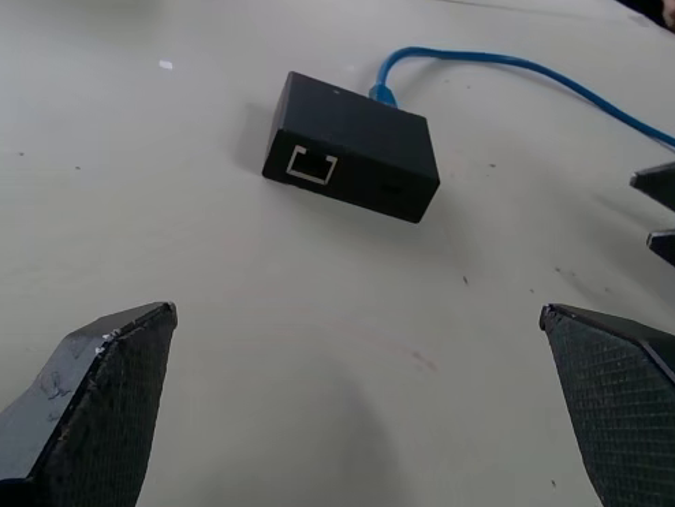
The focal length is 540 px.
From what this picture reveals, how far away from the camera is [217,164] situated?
17.7 centimetres

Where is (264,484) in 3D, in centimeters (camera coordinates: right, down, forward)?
(-1.4, 4.6, 10.3)

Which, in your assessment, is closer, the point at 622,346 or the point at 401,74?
the point at 622,346

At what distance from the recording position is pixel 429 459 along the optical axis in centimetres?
12.4

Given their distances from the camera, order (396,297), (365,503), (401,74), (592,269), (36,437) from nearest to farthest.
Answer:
1. (36,437)
2. (365,503)
3. (396,297)
4. (592,269)
5. (401,74)

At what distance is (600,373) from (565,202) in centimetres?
17.2

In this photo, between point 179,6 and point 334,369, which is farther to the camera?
point 179,6

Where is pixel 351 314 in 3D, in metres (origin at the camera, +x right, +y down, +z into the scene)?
(0.004, 0.017, 0.148)

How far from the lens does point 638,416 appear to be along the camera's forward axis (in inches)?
2.92

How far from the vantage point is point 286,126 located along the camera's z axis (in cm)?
17.2

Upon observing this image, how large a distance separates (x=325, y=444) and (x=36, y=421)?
69 millimetres

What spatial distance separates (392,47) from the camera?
30.4 cm

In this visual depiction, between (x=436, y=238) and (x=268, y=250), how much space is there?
0.065 m

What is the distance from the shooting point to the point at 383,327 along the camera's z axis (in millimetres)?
149

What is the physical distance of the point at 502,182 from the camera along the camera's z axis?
0.774 ft

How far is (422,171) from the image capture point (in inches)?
7.24

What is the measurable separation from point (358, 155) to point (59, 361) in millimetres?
125

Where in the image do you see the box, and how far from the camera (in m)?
[351, 149], 0.177 m
